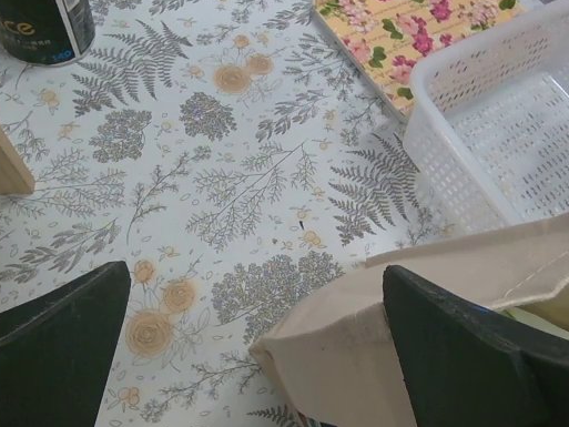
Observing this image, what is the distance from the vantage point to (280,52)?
521 millimetres

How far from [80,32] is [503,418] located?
48.5cm

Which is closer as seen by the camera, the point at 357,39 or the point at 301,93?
the point at 301,93

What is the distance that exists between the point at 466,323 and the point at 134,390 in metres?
0.326

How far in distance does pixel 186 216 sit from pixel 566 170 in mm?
462

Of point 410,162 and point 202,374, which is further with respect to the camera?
point 410,162

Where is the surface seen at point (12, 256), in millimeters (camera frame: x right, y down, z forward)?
(-238, 38, 364)

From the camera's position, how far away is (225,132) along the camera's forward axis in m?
0.462

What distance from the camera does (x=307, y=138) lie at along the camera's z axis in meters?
0.484

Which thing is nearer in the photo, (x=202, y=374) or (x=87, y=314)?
(x=87, y=314)

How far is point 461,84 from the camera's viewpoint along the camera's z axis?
1.627 ft

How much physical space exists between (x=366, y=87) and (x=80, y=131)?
32.9 centimetres

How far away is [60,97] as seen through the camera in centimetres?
43.3

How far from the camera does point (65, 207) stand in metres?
0.392

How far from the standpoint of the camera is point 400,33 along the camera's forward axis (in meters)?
0.575

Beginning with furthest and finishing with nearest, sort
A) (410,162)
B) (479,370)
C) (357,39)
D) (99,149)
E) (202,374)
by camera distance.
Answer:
(357,39) > (410,162) > (99,149) > (202,374) > (479,370)

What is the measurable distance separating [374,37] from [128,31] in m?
0.302

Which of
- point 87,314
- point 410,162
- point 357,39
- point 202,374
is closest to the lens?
point 87,314

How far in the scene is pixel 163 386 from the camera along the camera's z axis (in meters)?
0.355

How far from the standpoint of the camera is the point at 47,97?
1.409ft

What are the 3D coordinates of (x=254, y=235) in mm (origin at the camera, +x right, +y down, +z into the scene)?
(-30, 22, 425)

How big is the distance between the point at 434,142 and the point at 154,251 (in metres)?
0.287

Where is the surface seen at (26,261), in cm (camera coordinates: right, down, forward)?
(-22.7, 4.2, 36.6)
